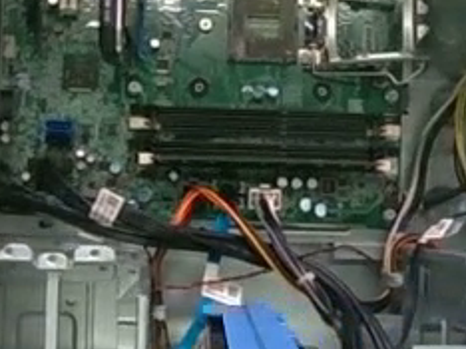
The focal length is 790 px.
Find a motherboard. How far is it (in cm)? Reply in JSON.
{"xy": [212, 4], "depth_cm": 48.2}
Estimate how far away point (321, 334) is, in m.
0.460
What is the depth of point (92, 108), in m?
0.477
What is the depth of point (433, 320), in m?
0.412
